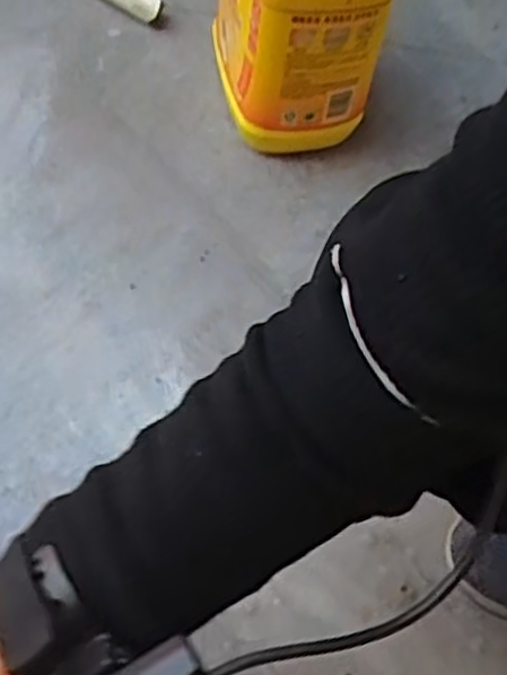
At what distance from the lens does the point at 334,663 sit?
62.3 cm

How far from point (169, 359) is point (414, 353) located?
0.455 meters

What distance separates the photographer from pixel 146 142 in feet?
2.733

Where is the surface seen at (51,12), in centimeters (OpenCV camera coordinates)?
(-22.8, -36.5, 90.0)

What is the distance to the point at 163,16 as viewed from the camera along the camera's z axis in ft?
3.054

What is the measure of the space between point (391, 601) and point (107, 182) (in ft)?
1.491

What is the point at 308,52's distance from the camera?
27.27 inches

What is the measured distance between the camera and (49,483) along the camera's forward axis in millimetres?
663

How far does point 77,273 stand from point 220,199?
0.531 feet

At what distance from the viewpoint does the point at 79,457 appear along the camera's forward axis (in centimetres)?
67.5

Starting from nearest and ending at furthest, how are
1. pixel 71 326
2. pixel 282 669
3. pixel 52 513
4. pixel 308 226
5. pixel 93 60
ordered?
pixel 52 513, pixel 282 669, pixel 71 326, pixel 308 226, pixel 93 60

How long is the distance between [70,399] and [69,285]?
0.348 feet

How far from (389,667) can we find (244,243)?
0.375 m

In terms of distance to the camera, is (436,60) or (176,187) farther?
(436,60)

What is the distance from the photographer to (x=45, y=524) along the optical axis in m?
0.357

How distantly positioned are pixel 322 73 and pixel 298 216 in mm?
142

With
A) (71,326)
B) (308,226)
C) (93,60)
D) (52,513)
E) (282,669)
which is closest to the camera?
(52,513)

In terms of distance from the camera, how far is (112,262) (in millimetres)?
747

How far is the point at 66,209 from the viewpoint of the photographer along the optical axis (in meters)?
0.774

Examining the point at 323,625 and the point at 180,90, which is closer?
the point at 323,625

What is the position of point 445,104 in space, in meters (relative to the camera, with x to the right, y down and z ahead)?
(0.210, -0.255, 0.888)

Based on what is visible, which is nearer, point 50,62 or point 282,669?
point 282,669

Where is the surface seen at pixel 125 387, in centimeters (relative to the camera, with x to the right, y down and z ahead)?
(-10.7, 4.1, 70.0)
